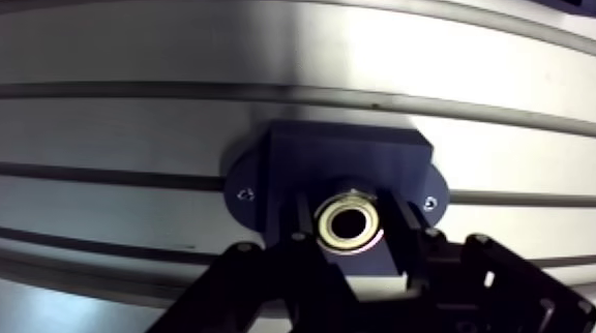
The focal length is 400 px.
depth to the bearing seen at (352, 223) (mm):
179
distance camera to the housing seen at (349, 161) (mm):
176
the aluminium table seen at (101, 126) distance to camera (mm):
191
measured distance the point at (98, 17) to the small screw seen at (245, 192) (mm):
117
